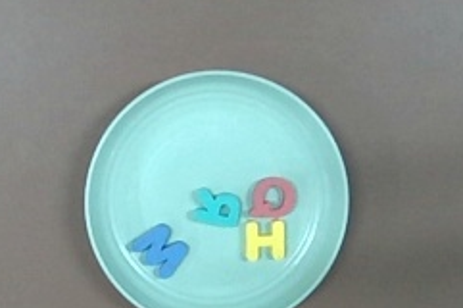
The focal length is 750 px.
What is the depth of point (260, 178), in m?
0.578
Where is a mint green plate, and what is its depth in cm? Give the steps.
Location: (219, 131)
Endpoints: (85, 202), (348, 202)
Size in the image = 348 − 85 = 263 px
Physical size ≈ 19.8 cm
Distance = focal length × physical size ÷ size in the image = 750 × 19.8 ÷ 263 = 56.5 cm
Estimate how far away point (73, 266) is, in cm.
59.3
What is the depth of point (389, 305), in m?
0.602
